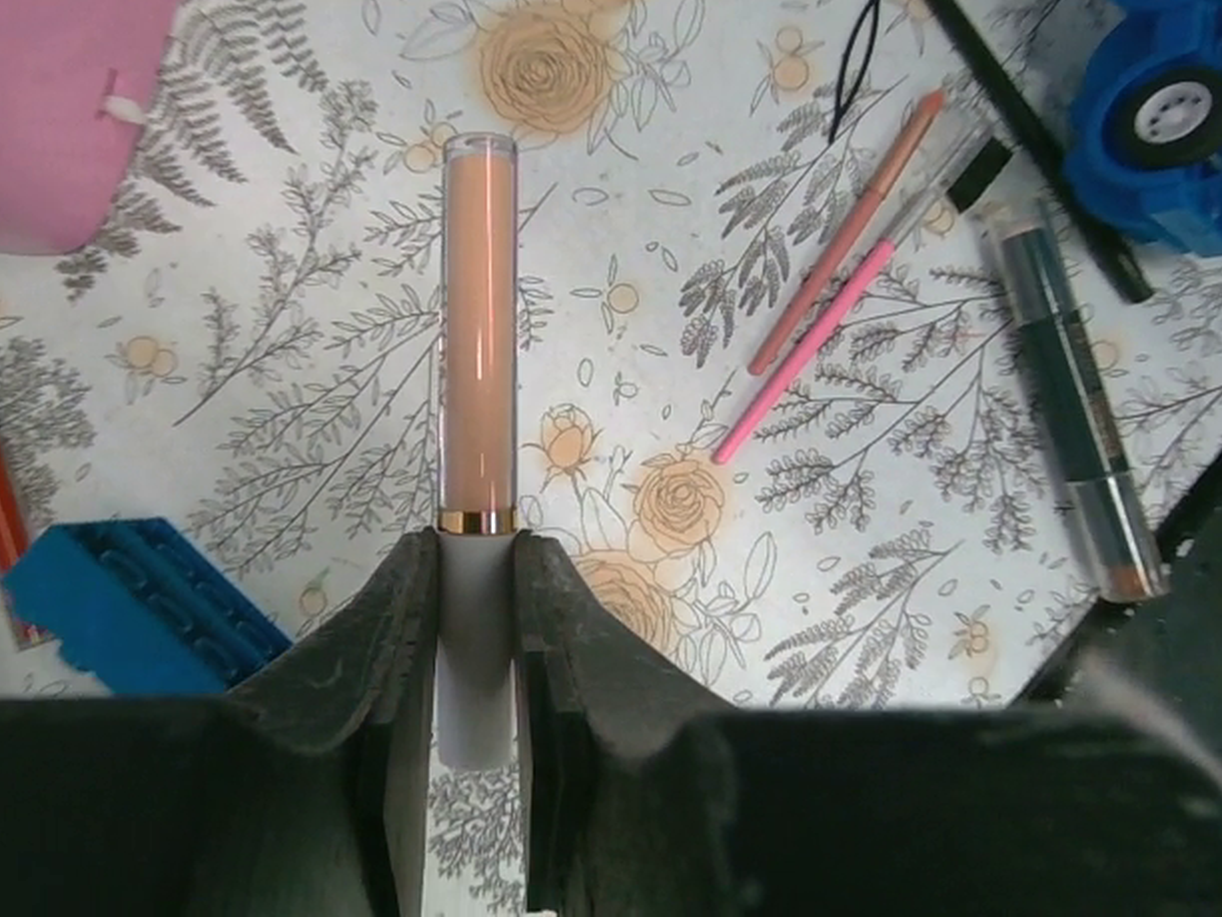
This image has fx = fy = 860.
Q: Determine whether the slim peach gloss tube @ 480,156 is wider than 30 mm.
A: No
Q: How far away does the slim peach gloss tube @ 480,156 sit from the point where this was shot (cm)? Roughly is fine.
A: 14
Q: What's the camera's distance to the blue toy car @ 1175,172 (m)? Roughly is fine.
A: 0.21
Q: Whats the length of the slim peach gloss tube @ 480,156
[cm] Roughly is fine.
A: 11
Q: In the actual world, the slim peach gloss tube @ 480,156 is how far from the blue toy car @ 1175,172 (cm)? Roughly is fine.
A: 19
